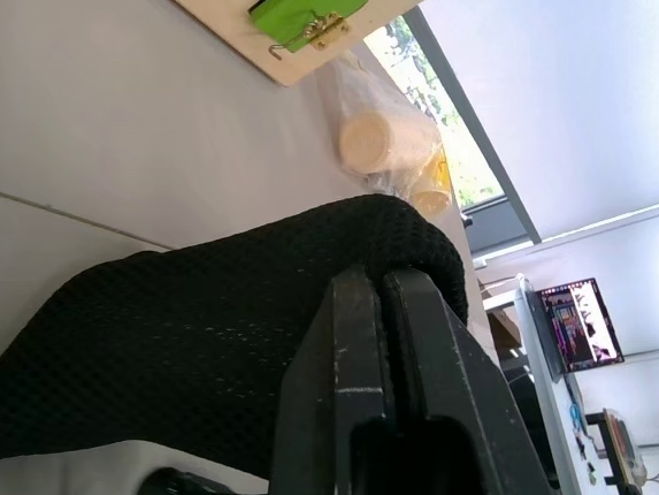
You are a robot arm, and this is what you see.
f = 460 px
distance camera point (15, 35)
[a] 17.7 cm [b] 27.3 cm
[a]

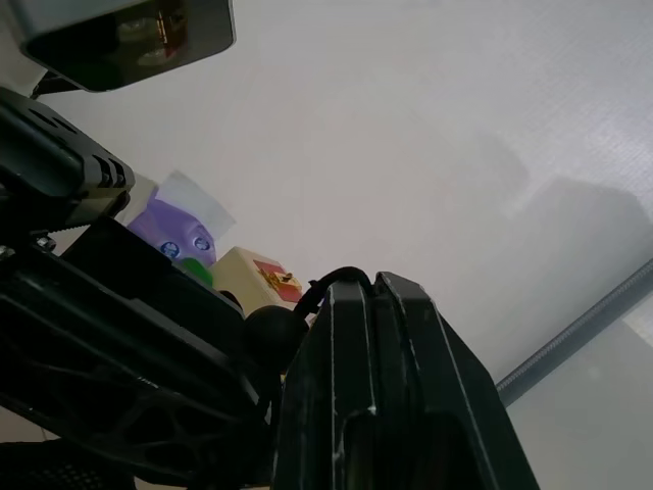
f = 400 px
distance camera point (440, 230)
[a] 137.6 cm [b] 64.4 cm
[b]

